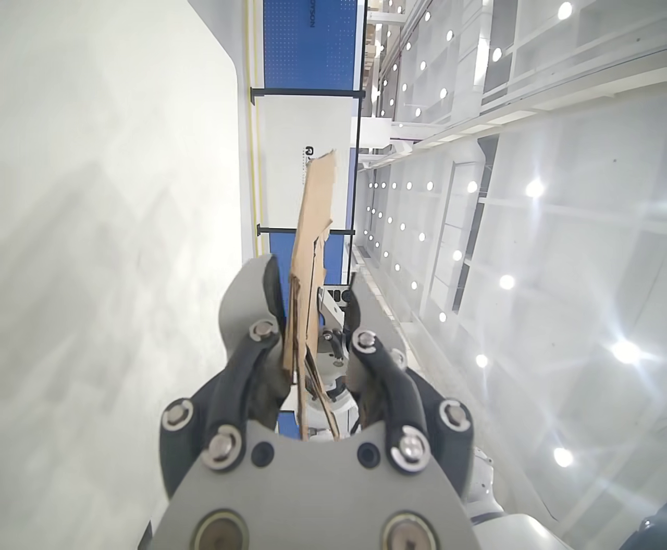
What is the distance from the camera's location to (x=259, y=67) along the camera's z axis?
244.6 cm

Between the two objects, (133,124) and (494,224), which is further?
(494,224)

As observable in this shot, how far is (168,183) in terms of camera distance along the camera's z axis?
0.952 feet

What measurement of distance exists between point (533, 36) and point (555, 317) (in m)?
4.17

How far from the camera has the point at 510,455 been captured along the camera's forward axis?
392.4 centimetres

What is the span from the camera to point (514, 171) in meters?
4.13

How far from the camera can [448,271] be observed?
225.32 inches

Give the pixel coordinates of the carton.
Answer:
[312, 219]

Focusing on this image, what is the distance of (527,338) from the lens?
3889 millimetres

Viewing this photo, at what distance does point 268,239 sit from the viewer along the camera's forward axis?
3.07 metres

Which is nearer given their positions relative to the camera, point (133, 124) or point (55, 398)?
point (55, 398)

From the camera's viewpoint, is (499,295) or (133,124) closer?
(133,124)

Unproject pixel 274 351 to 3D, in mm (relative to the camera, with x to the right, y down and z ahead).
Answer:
(-15, 25, 85)

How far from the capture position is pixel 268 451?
60mm

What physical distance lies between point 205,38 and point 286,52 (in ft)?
9.21

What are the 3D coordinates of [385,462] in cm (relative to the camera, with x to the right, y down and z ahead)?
(1.6, 4.3, 5.7)

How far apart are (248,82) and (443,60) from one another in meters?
5.11

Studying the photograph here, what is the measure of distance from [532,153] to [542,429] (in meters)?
4.34
